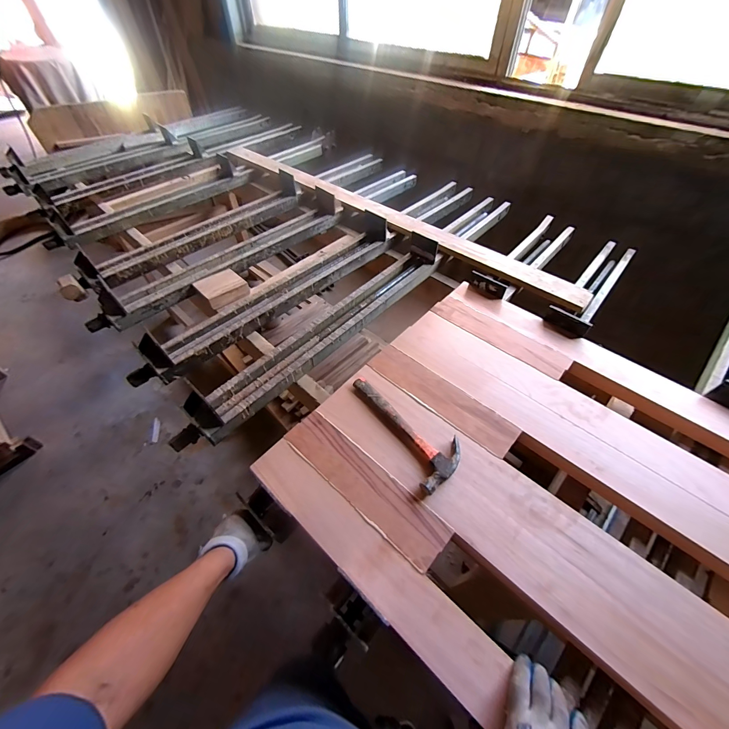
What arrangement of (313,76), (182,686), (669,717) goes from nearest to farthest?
(669,717), (182,686), (313,76)

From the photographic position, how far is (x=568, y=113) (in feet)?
4.126

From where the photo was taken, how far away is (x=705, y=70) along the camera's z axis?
1043 mm

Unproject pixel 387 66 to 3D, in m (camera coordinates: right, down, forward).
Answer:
(0.121, -1.534, 1.659)

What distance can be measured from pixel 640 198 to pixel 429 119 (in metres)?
1.013

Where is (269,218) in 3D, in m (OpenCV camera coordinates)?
(-0.436, -0.669, 1.472)

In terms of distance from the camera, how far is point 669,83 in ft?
3.657

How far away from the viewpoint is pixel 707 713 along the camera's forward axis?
433 millimetres

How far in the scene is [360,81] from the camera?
1.774 m

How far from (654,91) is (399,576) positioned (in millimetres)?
1748

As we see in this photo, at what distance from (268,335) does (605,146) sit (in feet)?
5.419

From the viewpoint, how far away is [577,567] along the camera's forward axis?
538mm

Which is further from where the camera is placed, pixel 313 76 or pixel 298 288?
pixel 313 76

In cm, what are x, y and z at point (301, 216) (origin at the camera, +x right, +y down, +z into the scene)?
(-26.7, -63.1, 137.6)

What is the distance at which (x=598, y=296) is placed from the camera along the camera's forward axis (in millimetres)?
1001

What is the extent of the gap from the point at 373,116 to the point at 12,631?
2787 mm

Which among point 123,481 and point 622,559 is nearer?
point 622,559

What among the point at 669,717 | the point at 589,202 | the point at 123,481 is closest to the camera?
the point at 669,717

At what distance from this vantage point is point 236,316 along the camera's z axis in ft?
3.334

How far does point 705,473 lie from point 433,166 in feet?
5.469

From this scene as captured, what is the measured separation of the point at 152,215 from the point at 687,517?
205.0 centimetres

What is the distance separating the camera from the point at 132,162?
193.4 cm
